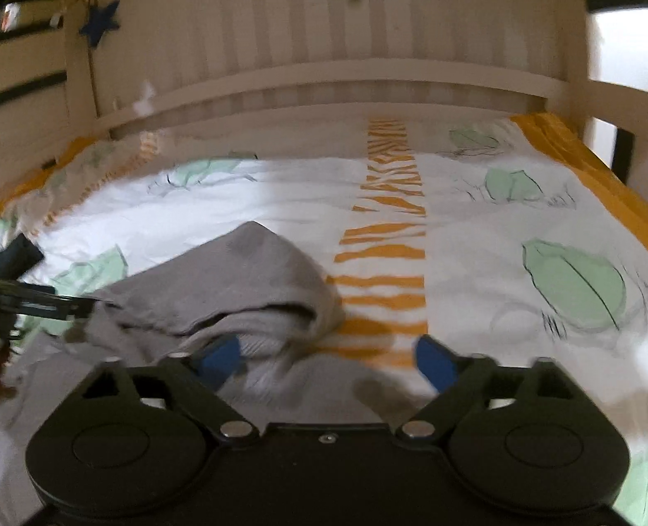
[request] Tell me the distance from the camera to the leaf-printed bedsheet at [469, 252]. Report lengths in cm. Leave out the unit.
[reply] 30.0
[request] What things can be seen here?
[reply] A crumpled grey cloth, patterned bedding, a pale bed frame, a dark blue star, a black gripper with blue pads, and part of another dark device.
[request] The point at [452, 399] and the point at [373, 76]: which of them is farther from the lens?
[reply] point at [373, 76]
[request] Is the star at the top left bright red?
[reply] No, it's dark blue.
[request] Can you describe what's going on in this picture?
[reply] A black gripper with blue pads on its fingers is held open over a bed, in front of a crumpled piece of grey fabric. The bedding is white with green leaves and orange markings, and a pale wooden bed frame rises behind it. Part of another dark device pokes in from the left side.
